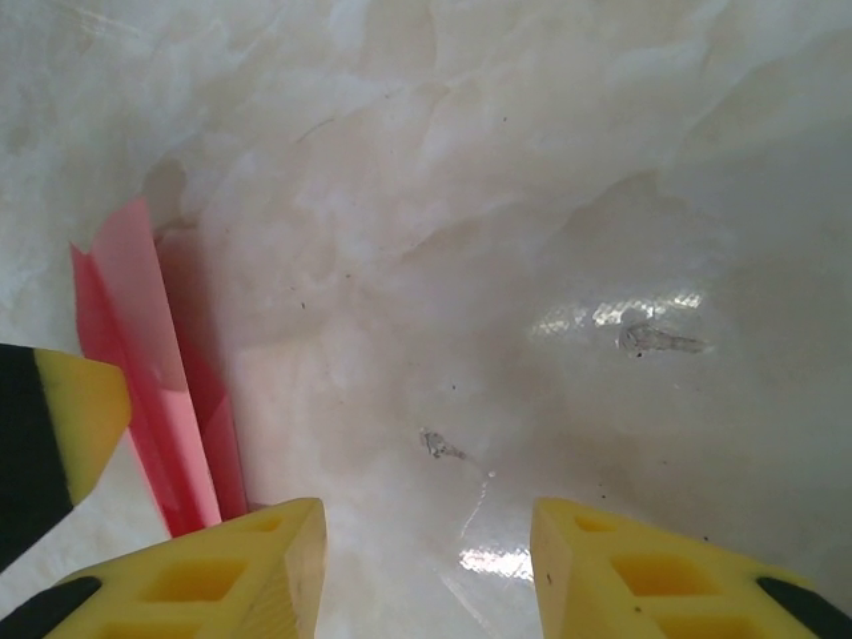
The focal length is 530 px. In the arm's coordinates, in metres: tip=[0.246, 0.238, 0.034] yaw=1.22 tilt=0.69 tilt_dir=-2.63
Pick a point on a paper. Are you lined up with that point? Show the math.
Paper: pixel (181, 425)
Where the gripper would land, going straight down: (492, 482)
Gap right in the picture: about -0.099 m
Gap up in the picture: about 0.004 m
Picture right, in the arm's axes = (cos(yaw), sin(yaw)) = (cos(1.22), sin(1.22)) = (0.344, 0.939)
Picture up, in the arm's axes = (-sin(yaw), cos(yaw)) = (-0.939, 0.344)
Move = gap right * picture right + gap up * picture up = -0.099 * (0.344, 0.939) + 0.004 * (-0.939, 0.344) = (-0.038, -0.092) m
Goal = tip + move = (0.246, 0.238) + (-0.038, -0.092) = (0.208, 0.146) m
Distance to move = sqrt((-0.038)^2 + (-0.092)^2) = 0.100 m
Lined up (within 0.02 m)? 0.100 >= 0.02, so no
